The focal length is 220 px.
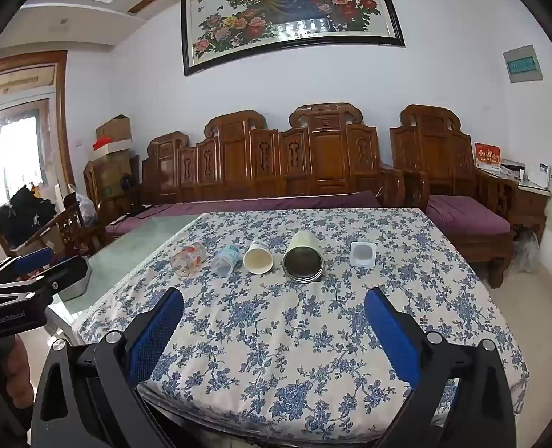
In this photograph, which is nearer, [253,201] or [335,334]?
[335,334]

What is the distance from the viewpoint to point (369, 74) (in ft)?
4.091

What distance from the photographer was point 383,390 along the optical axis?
22.0 cm

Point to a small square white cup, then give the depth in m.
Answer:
(362,254), 0.509 m

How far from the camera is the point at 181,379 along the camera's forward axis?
270 millimetres

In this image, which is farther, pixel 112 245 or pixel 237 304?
pixel 112 245

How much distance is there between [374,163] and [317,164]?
0.401 meters

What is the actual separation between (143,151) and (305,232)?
2135 mm

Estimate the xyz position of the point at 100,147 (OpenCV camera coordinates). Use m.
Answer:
(-1.704, -0.760, 1.586)

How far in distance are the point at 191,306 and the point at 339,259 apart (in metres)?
0.381

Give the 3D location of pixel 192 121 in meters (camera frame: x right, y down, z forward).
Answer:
(-0.728, -0.901, 1.708)

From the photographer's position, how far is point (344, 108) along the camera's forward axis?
1.359m

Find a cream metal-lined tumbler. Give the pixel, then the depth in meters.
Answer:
(304, 258), 0.500 meters

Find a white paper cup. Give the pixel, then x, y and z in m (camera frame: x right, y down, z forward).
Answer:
[258,257], at (-0.043, 0.082, 0.536)

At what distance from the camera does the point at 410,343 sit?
0.211 feet

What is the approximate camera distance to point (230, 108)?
1.595 meters

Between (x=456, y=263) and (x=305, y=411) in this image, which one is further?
(x=456, y=263)

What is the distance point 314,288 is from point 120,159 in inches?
86.44

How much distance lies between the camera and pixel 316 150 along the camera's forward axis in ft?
4.888

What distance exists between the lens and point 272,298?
0.453 m

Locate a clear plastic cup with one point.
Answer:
(225, 260)
